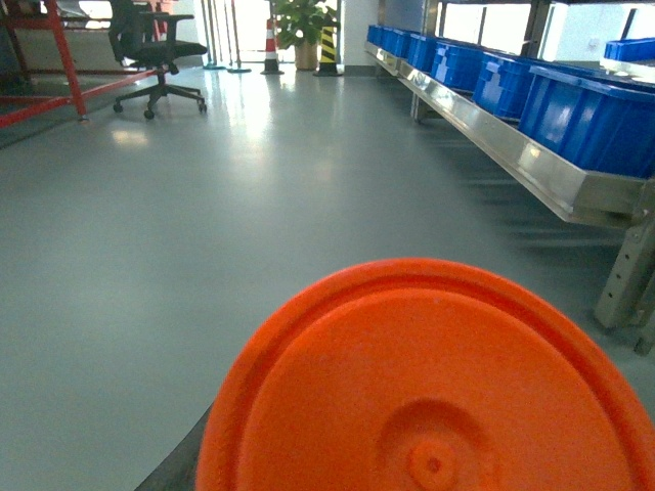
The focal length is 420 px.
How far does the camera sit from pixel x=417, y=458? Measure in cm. 7.7 cm
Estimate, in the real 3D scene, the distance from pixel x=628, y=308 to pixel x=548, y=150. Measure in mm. 400 mm
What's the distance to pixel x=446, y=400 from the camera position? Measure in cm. 8.0 cm
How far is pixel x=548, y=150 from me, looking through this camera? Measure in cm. 90.0 cm
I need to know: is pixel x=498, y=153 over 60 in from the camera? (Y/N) N
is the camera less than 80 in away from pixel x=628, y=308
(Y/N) Y
